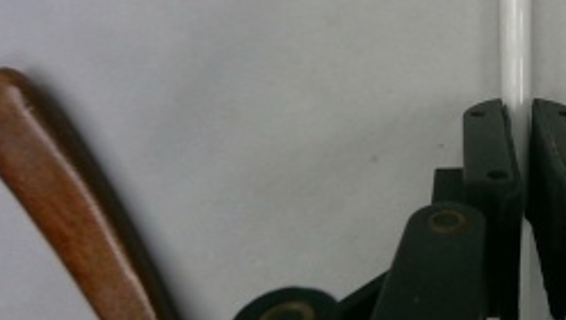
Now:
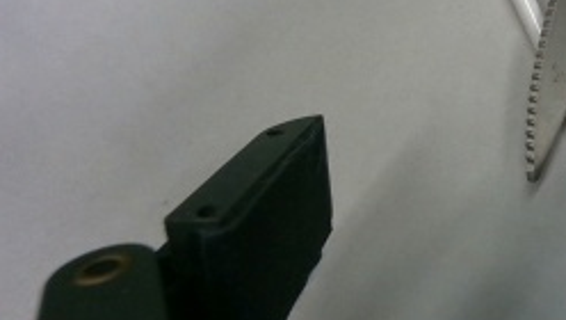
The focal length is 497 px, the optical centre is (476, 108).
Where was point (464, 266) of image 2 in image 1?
out of view
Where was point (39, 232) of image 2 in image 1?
[247, 193]
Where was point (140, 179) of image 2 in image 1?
[342, 134]
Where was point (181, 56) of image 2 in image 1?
out of view
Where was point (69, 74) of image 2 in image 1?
[238, 12]
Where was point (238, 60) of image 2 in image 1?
out of view
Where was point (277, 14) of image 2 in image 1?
out of view
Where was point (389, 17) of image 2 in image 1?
out of view
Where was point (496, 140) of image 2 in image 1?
out of view
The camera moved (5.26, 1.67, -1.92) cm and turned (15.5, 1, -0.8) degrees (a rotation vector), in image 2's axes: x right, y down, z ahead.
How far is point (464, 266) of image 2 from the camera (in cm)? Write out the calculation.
In image 1: out of view, so can't triangulate
Estimated depth ≈ 12.4 cm
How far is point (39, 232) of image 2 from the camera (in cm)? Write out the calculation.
In image 1: (247, 193)
Lens distortion: small
Corrected for the turn = (247, 193) rotated by (-15.5, -1, 0.8) degrees = (213, 340)
Shift in x = 213 - 39 = 174 px
Pixels from centre = 213 - 476 = -263 px
Depth = (focal length × move right - pixels from centre × move ahead) / shift = (497 × 5.26 - (-263) × (-1.92)) / 174 = (2614.22 - 504.96) / 174 = 2109.26 / 174 = 12.1 cm
